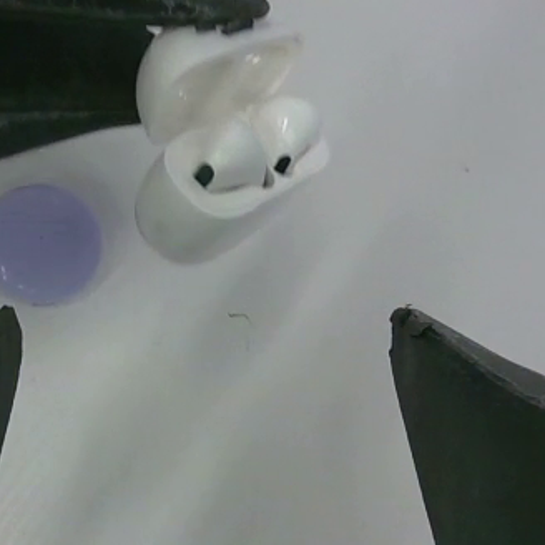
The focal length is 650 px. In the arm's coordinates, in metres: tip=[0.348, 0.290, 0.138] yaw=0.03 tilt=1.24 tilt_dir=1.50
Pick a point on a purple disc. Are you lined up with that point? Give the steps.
Purple disc: at (37, 236)
Where the gripper would land if lowered straight down: (119, 388)
Error right in the image: about -0.037 m
Error up in the image: about 0.054 m
Image right, in the arm's axes = (cos(yaw), sin(yaw)) = (cos(0.03), sin(0.03)) = (1.000, 0.030)
Image up, in the arm's axes = (-sin(yaw), cos(yaw)) = (-0.030, 1.000)
Move = error right * image right + error up * image up = -0.037 * (1.000, 0.030) + 0.054 * (-0.030, 1.000) = (-0.039, 0.053) m
New position = tip + move = (0.348, 0.290) + (-0.039, 0.053) = (0.309, 0.343) m
Length of the move = sqrt((-0.039)^2 + 0.053^2) = 0.066 m
Lined up (within 0.02 m)? 0.066 >= 0.02, so no
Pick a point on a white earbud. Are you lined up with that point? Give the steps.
White earbud: at (284, 122)
Where the gripper would land if lowered straight down: (119, 388)
Error right in the image: about 0.007 m
Error up in the image: about 0.034 m
Image right, in the arm's axes = (cos(yaw), sin(yaw)) = (cos(0.03), sin(0.03)) = (1.000, 0.030)
Image up, in the arm's axes = (-sin(yaw), cos(yaw)) = (-0.030, 1.000)
Move = error right * image right + error up * image up = 0.007 * (1.000, 0.030) + 0.034 * (-0.030, 1.000) = (0.006, 0.034) m
New position = tip + move = (0.348, 0.290) + (0.006, 0.034) = (0.354, 0.324) m
Length of the move = sqrt(0.006^2 + 0.034^2) = 0.035 m
Lined up (within 0.02 m)? 0.035 >= 0.02, so no
